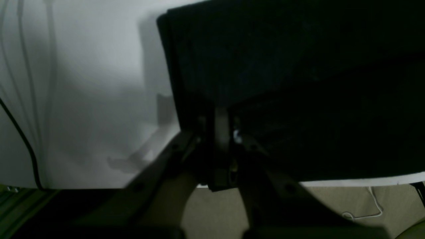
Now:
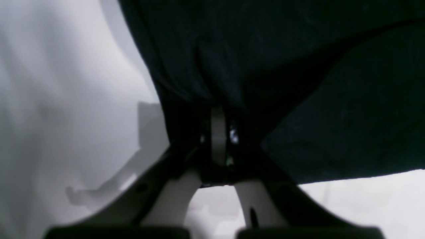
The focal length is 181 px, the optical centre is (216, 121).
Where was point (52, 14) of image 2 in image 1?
out of view
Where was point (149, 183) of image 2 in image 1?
on the gripper
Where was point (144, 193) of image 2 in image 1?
on the gripper
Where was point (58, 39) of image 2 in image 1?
out of view
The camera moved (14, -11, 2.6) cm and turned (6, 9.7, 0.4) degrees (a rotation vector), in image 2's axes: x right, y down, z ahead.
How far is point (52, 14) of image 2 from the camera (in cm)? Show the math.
Match in image 1: out of view, so can't triangulate
Depth ~ 10.0 cm
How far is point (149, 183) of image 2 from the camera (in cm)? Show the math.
Match in image 1: it moves with the camera, so can't triangulate
Depth ~ 6.4 cm
